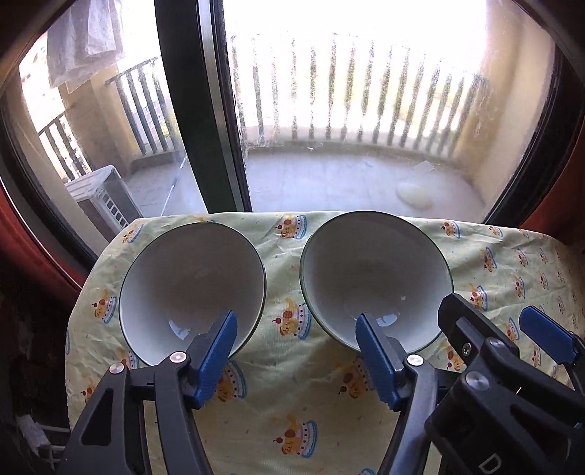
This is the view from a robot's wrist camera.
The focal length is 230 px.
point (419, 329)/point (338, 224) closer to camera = point (419, 329)
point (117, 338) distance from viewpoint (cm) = 18
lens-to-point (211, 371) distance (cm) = 7
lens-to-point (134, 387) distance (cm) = 5
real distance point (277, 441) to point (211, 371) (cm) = 13
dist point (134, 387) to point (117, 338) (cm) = 20
